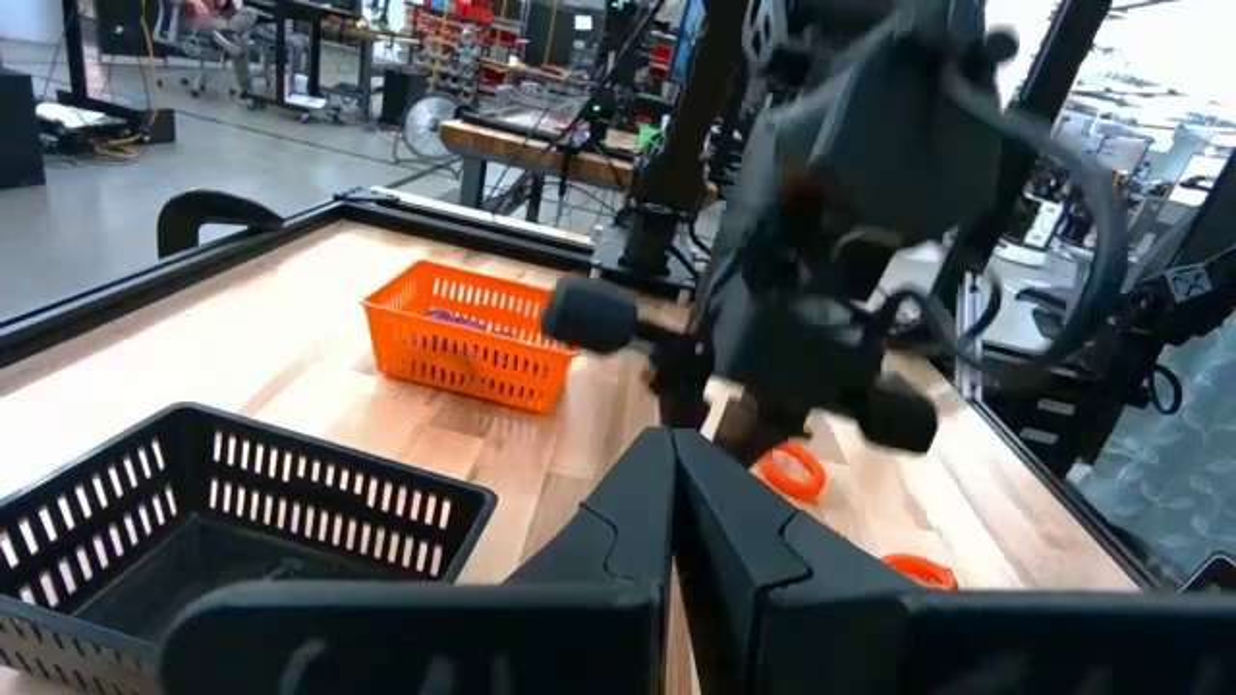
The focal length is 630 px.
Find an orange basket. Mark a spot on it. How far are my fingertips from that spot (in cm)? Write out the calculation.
Where the fingertips would meet: at (680, 463), depth ≈ 11.0 cm
Orange basket: at (477, 354), depth ≈ 42.7 cm
Forward = object depth - fingertip depth = 42.7 - 11.0 = 31.7 cm
Right of the fingertips ≈ -10.9 cm
Down from the fingertips ≈ -1.9 cm
Distance = √(forward² + right² + down²) = √(31.7² + (-10.9)² + (-1.9)²) = 33.6 cm
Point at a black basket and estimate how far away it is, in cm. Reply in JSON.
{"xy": [213, 500], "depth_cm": 29.2}
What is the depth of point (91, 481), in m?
0.244
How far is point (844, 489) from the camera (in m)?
0.450
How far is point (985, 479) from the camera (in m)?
0.515
